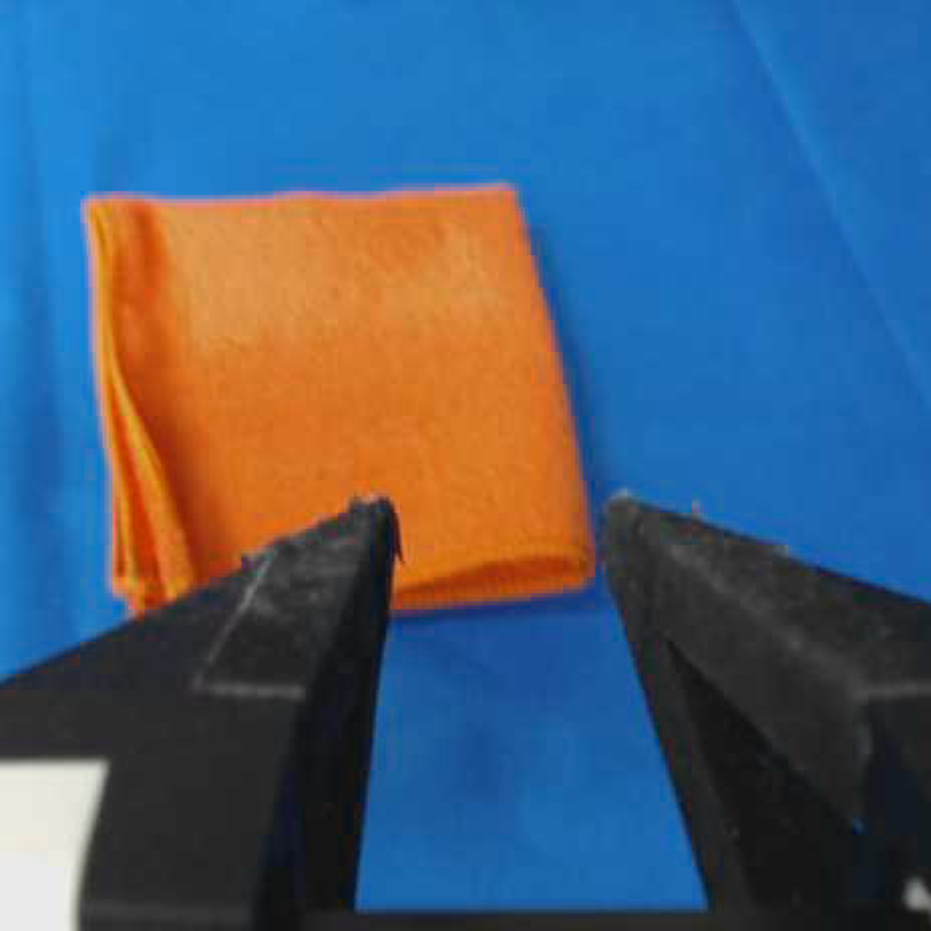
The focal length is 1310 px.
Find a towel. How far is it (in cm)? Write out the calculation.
Position in the image: (306, 352)
Edges: (101, 413), (564, 382)
Span in pixels = sqrt((564 - 101)^2 + (413 - 382)^2) = 464 px
Real span: about 14.2 cm
Depth = focal length * real span / span in pixels = 1310 * 14.2 / 464 = 40.1 cm
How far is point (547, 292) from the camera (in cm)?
44.3
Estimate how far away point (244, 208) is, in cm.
43.8
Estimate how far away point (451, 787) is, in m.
0.349
